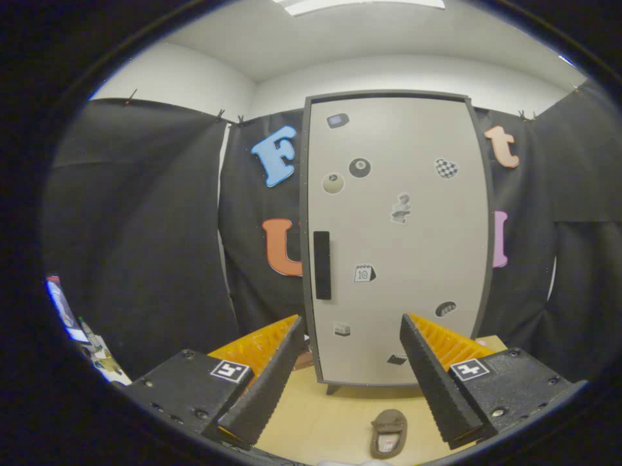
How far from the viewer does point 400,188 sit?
35.5 cm

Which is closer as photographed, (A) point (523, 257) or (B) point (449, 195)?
(B) point (449, 195)

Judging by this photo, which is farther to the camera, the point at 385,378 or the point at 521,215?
the point at 521,215

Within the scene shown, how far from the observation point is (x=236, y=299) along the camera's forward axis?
3.595 ft

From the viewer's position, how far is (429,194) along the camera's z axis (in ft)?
1.10

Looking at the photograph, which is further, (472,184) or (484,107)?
(484,107)

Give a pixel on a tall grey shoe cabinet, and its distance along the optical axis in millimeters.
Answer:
(398,239), 360 millimeters

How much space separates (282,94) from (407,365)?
1871mm

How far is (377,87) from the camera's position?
1038 mm

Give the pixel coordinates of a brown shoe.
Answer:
[389, 432]

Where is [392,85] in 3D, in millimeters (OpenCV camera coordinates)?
(478, -1152, 999)

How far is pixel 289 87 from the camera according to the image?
126.8cm

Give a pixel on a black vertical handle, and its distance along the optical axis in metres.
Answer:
(322, 266), 0.399 metres

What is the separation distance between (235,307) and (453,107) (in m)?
1.36

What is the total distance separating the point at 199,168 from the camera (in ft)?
3.28

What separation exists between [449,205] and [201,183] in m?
1.12

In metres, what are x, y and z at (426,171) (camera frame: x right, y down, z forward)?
(0.207, -0.134, 0.337)

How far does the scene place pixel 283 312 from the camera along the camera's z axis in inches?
39.37

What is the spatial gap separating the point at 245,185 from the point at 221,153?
0.33 metres

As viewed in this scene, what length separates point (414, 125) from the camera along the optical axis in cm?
33.7
